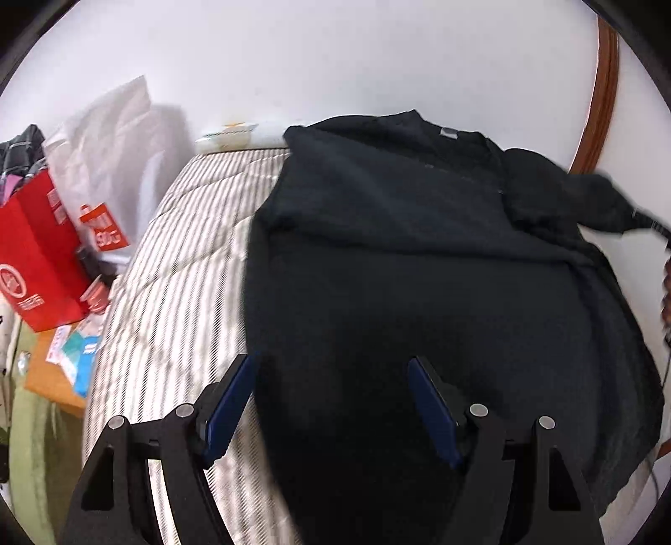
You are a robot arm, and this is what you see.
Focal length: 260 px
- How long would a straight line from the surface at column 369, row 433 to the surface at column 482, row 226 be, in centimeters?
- 25 centimeters
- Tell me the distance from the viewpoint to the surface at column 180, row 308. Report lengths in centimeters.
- 16 centimeters
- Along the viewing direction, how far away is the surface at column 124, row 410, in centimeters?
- 11 centimeters
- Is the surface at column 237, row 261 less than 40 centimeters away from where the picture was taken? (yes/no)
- yes
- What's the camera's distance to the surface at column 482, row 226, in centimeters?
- 25 centimeters
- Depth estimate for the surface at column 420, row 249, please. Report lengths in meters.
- 0.22 meters
